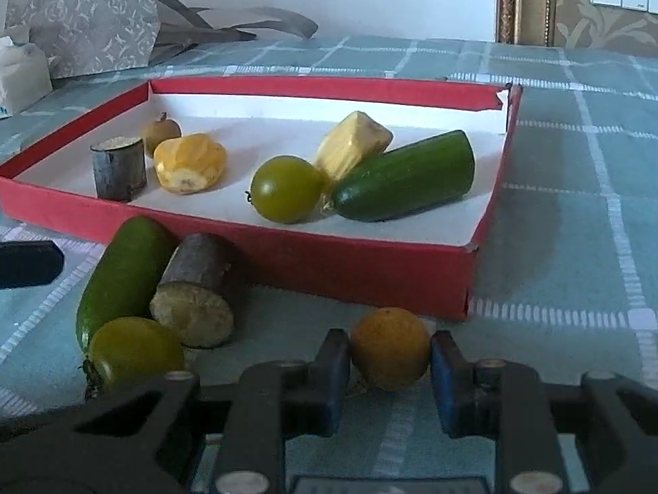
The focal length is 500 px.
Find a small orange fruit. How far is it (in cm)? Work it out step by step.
Location: (389, 346)
Endpoints: (390, 307), (390, 391)
Span in pixels = 391 − 307 = 84 px
True span ≈ 2.4 cm
Distance from the camera = focal length × true span ÷ span in pixels = 500 × 2.4 ÷ 84 = 14.3 cm
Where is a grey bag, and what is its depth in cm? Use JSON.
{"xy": [89, 27], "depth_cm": 53.8}
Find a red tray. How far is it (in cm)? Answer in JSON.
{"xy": [377, 263], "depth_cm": 18.8}
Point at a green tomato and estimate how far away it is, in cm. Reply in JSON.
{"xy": [134, 350], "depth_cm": 14.9}
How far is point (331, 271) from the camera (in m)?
0.197
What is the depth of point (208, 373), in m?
0.174
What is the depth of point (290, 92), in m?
0.371
